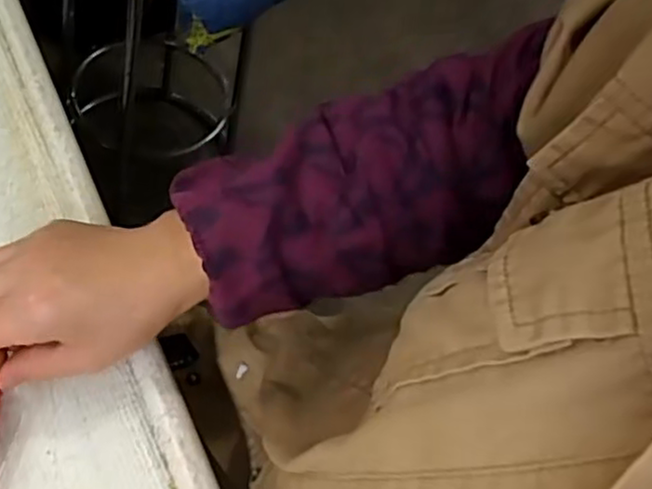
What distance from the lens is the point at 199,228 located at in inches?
12.73

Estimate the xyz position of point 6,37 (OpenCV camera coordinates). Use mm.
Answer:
(-244, -159, 479)

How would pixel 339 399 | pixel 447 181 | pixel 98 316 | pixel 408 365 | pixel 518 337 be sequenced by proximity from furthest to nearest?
1. pixel 339 399
2. pixel 447 181
3. pixel 98 316
4. pixel 408 365
5. pixel 518 337

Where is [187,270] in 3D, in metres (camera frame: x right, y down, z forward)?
(-0.069, 0.013, 0.334)

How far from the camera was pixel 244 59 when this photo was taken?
170.0 cm

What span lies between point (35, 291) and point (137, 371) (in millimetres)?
92

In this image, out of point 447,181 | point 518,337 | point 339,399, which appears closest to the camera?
point 518,337

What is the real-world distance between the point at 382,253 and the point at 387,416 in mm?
127

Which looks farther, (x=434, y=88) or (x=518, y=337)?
(x=434, y=88)

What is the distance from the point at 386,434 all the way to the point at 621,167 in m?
0.116

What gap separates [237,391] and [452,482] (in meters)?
0.250

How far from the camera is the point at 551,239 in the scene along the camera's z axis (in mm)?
219

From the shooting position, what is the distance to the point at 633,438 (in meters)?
0.198

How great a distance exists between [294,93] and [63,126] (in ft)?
4.152

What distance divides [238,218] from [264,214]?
1.3 cm

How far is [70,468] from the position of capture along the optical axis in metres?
0.352

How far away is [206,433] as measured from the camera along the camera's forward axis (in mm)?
439

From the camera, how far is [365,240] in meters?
0.355

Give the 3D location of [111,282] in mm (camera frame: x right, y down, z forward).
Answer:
(-102, 18, 315)

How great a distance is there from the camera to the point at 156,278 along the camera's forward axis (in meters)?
0.327

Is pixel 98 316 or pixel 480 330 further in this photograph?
pixel 98 316

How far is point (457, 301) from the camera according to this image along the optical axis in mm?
245
